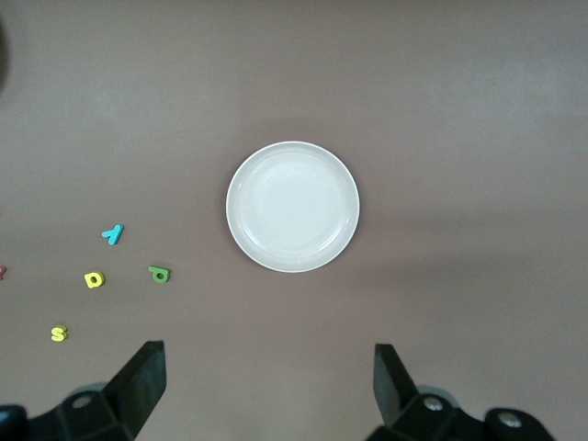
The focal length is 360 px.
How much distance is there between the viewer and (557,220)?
1.836ft

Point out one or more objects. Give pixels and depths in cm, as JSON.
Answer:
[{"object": "beige plate", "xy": [292, 207], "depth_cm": 54.9}]

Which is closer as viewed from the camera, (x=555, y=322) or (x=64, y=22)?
(x=64, y=22)

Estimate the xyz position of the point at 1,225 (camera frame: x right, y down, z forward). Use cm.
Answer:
(-46.4, 0.6, 55.4)

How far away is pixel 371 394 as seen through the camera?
0.613m

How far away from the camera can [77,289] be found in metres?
0.576

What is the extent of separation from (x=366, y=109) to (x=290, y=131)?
11.6 centimetres

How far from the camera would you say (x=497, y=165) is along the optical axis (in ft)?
1.782

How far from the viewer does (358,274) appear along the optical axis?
1.884 feet

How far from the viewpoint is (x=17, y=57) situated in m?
0.507

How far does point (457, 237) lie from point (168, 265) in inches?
18.22

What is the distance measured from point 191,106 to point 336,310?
392 mm

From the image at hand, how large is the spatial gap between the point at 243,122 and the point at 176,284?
0.915 ft

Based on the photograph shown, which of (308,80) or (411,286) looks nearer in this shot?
(308,80)

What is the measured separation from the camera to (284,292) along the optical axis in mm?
579

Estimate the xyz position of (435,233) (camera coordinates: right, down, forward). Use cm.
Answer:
(22.0, 1.9, 56.2)

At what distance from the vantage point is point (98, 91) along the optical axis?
0.516 m

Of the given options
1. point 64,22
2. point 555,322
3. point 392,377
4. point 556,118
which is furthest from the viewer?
point 555,322
